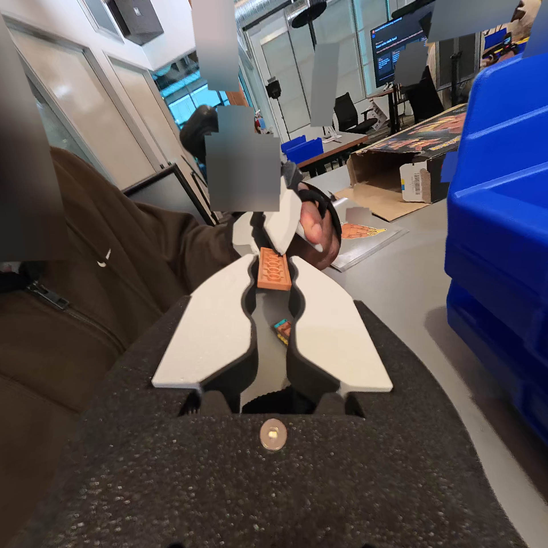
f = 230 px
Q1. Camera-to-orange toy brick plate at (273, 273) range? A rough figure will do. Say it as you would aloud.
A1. Twelve centimetres

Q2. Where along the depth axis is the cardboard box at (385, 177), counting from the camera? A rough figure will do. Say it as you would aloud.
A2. Fifty-five centimetres

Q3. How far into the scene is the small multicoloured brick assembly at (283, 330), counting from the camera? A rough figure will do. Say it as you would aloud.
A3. Twenty-five centimetres

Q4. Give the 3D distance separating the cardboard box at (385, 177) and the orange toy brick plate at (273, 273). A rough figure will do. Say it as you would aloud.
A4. Fifty-six centimetres

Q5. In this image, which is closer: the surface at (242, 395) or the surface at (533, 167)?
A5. The surface at (533, 167)

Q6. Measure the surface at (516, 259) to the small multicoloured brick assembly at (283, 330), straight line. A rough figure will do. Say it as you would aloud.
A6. Nineteen centimetres

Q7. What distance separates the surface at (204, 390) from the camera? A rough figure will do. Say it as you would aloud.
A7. Six centimetres

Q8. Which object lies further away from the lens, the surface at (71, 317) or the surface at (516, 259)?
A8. The surface at (71, 317)

